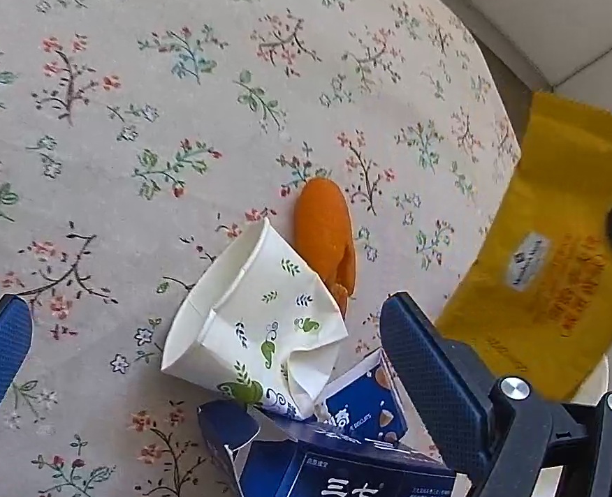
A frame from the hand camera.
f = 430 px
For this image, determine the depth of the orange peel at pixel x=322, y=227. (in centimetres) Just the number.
25.0

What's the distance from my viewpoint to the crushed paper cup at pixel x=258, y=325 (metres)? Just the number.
0.183

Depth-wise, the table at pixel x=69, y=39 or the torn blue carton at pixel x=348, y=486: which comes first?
torn blue carton

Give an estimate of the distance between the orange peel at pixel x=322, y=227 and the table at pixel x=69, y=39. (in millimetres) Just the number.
188

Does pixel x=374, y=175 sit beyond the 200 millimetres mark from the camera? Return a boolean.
true

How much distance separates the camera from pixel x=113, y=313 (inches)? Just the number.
7.6

